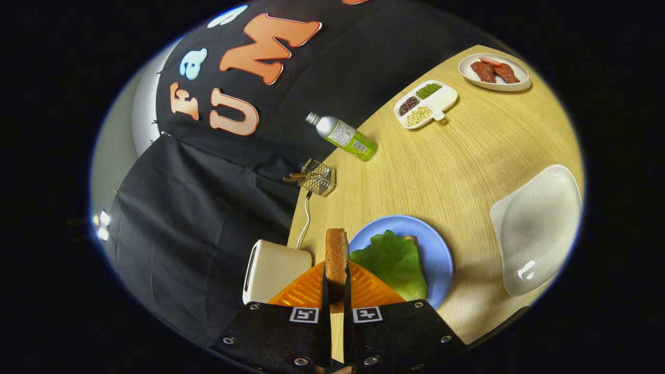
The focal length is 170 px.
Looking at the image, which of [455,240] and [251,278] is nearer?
[455,240]

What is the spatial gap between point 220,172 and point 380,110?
1020 mm

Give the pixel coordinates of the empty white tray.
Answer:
(535, 228)

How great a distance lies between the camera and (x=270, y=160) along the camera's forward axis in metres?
1.04

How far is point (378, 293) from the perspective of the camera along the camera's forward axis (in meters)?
0.09

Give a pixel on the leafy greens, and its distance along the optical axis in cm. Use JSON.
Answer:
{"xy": [392, 262], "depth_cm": 18.5}

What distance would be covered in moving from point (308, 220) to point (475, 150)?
1.728ft

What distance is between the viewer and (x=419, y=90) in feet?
1.03

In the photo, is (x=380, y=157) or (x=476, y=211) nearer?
(x=476, y=211)

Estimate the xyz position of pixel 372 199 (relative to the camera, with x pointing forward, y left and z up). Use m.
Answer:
(0.342, -0.071, -0.015)

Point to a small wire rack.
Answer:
[318, 177]

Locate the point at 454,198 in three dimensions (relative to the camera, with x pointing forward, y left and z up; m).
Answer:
(0.188, -0.155, -0.007)

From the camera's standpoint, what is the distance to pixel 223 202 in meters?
0.88

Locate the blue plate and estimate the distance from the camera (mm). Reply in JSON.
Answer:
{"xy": [436, 249], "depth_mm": 166}

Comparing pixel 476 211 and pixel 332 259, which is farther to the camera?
pixel 476 211

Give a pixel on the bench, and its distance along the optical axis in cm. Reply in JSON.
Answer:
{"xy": [467, 156], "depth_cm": 18.6}

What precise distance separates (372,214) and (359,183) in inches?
4.68

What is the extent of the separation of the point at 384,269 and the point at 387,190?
0.587 ft

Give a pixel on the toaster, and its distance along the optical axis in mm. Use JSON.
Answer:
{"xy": [270, 270], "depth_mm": 329}

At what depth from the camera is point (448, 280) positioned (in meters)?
0.13

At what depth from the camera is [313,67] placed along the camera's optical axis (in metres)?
0.43

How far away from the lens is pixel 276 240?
967 millimetres

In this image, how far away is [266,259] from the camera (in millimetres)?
340
